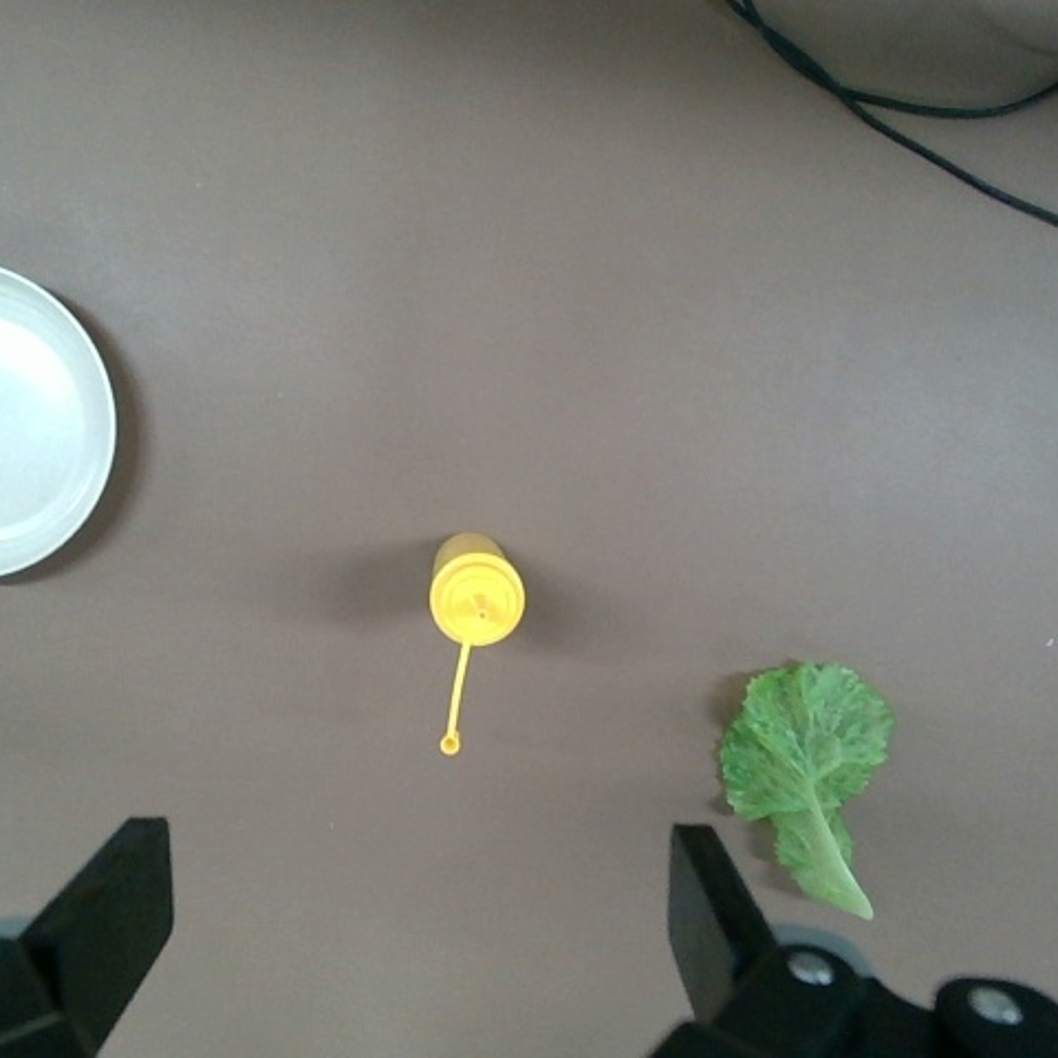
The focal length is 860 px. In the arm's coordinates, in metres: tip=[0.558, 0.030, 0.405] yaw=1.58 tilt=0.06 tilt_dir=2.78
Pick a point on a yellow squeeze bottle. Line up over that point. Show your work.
Yellow squeeze bottle: pixel (474, 591)
Spot straight below the gripper: (445, 623)
Error right in the image ≈ 0.014 m
Error up in the image ≈ 0.016 m
Image right, in the arm's axes = (cos(yaw), sin(yaw)) = (cos(1.58), sin(1.58)) = (-0.009, 1.000)
Image up, in the arm's axes = (-sin(yaw), cos(yaw)) = (-1.000, -0.009)
Move = error right * image right + error up * image up = 0.014 * (-0.009, 1.000) + 0.016 * (-1.000, -0.009) = (-0.016, 0.014) m
Goal = tip + move = (0.558, 0.030) + (-0.016, 0.014) = (0.542, 0.044) m
Distance to move = sqrt((-0.016)^2 + 0.014^2) = 0.021 m
Lined up before the move (within 0.02 m)? 0.021 >= 0.02, so no
